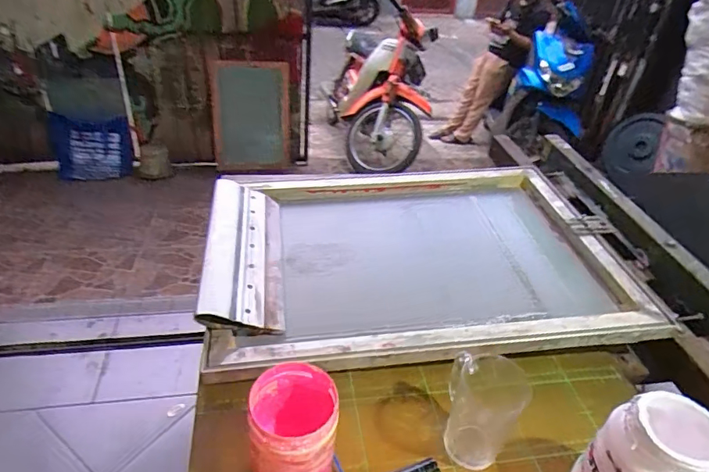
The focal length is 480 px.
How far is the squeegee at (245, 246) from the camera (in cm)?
79.3
